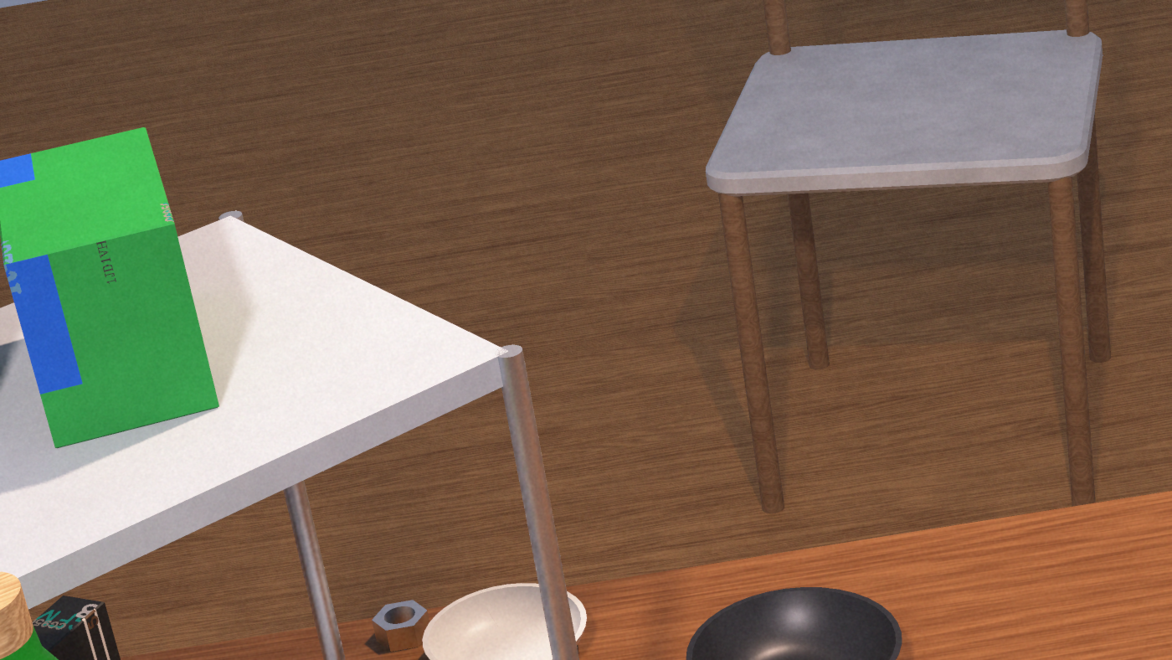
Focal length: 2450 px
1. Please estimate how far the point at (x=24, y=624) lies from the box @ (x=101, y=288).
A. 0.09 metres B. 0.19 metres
B. 0.19 metres
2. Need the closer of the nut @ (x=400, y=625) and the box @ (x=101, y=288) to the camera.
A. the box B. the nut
A. the box
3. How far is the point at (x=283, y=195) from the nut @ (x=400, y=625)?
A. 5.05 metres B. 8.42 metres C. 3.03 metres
C. 3.03 metres
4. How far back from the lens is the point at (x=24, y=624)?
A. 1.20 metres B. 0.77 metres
B. 0.77 metres
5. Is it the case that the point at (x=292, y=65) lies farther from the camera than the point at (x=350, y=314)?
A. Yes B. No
A. Yes
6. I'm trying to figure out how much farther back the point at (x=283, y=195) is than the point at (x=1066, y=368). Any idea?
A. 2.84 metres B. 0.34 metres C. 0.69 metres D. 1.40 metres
D. 1.40 metres
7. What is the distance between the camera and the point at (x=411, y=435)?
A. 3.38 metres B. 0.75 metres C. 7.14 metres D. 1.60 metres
A. 3.38 metres
